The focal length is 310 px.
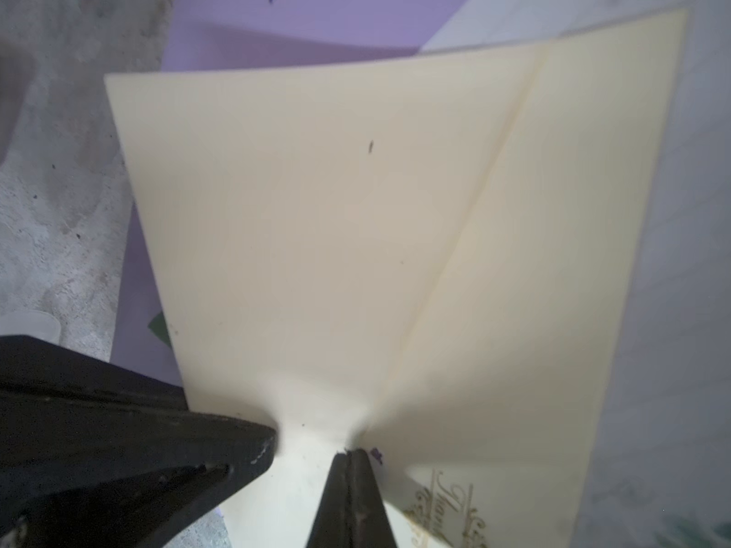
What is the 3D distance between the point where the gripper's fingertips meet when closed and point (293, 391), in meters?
0.027

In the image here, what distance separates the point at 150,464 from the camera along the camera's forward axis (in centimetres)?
7.2

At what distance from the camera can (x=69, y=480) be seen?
59 mm

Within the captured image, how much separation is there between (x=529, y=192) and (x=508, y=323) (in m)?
0.027

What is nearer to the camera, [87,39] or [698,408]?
[698,408]

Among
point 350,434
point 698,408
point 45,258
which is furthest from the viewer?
point 45,258

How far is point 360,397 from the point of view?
89mm

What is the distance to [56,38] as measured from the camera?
0.122 m

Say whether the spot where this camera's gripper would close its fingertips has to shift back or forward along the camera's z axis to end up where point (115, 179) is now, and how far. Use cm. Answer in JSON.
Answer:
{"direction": "forward", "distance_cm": 3.1}

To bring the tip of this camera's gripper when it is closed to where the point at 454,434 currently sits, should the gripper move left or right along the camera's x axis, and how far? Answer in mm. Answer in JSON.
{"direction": "right", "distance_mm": 31}

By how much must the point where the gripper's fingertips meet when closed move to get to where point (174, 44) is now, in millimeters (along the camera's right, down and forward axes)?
(-52, -124, 7)

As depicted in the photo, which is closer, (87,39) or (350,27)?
(350,27)

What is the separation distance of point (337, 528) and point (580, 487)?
0.187ft

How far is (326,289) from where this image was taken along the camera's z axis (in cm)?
8.6

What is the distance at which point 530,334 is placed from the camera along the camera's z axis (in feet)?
0.233

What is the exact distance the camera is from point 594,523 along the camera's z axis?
0.238ft

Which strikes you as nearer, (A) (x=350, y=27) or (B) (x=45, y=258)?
(A) (x=350, y=27)

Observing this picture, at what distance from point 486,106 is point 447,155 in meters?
0.011

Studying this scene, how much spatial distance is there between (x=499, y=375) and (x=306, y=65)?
0.087 m

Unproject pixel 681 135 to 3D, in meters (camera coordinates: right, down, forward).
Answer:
(0.054, -0.022, 0.059)

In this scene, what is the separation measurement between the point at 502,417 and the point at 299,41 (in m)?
0.102

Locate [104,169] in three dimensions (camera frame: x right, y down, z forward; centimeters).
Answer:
(-10.8, -4.0, 12.3)

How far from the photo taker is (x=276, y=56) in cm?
8.4

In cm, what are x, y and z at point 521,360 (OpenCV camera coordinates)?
(3.6, 1.9, 7.2)

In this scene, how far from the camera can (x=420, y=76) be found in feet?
0.233

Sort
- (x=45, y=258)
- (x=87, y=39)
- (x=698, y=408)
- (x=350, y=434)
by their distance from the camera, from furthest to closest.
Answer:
(x=45, y=258) > (x=87, y=39) > (x=350, y=434) > (x=698, y=408)
